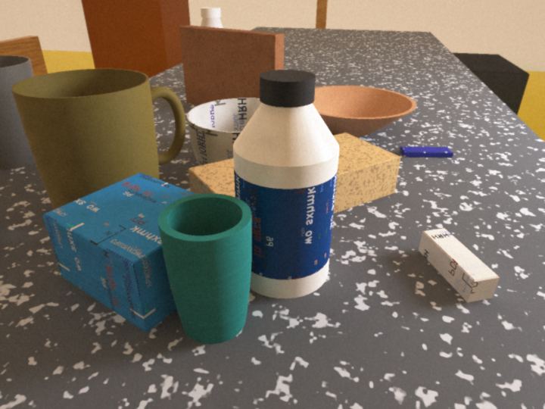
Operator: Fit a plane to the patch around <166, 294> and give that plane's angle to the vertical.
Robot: 0°
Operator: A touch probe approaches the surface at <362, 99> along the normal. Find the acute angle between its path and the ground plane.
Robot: 51°
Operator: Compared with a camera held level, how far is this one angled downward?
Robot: 29°
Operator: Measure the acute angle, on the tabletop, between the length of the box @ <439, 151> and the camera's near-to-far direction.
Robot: 89°
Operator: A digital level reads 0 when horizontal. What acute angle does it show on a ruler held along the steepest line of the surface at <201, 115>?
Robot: 88°
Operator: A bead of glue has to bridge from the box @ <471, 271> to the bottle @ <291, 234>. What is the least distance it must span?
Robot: 0.07 metres
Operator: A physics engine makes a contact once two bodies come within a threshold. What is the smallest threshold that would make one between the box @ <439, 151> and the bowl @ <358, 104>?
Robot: 0.03 metres
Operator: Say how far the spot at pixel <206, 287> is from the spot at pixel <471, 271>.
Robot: 0.16 metres
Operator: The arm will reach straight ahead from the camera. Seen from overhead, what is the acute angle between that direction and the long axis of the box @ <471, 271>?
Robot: 14°
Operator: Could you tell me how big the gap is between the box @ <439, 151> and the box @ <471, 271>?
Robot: 0.17 metres
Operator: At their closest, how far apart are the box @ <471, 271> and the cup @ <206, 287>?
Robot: 0.13 metres
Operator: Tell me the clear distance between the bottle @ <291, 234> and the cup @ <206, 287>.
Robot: 0.01 metres
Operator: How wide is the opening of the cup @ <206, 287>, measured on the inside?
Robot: 0.04 metres
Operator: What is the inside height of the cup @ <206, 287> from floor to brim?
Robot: 0.07 metres
